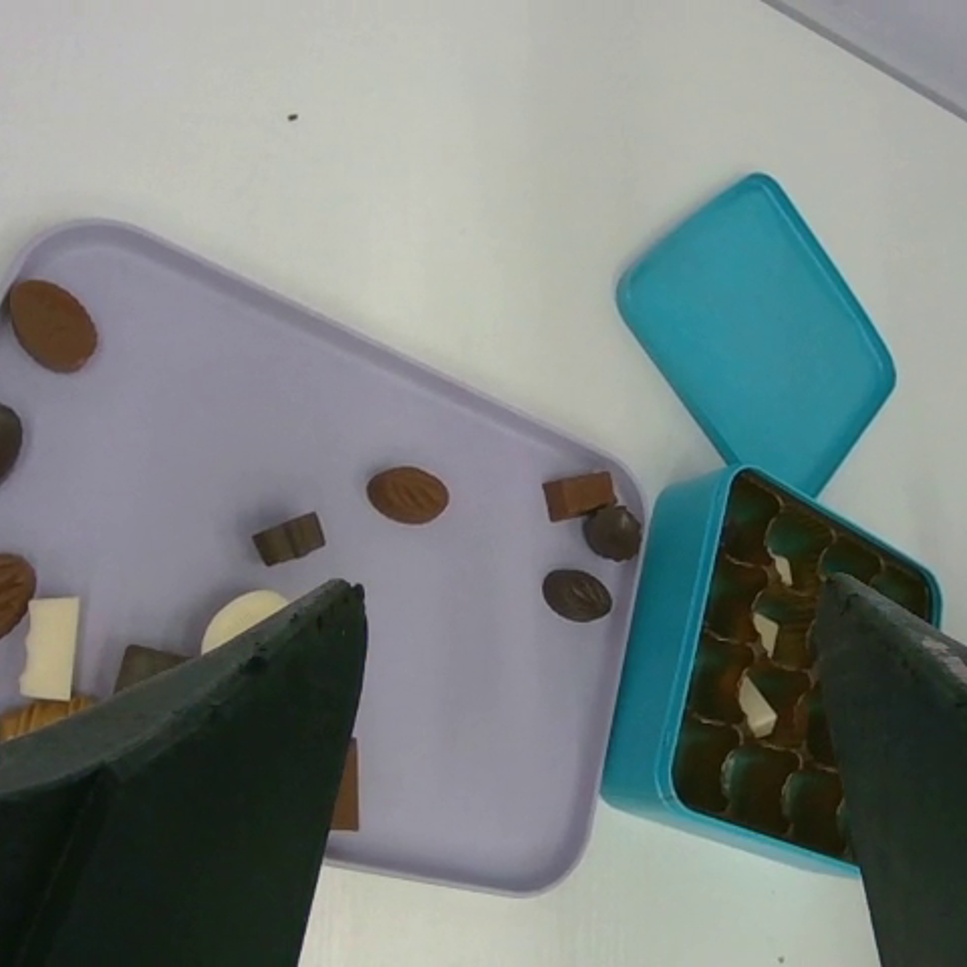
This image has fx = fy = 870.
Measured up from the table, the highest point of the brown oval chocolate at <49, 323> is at 1.6cm.
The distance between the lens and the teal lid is 56.3cm.
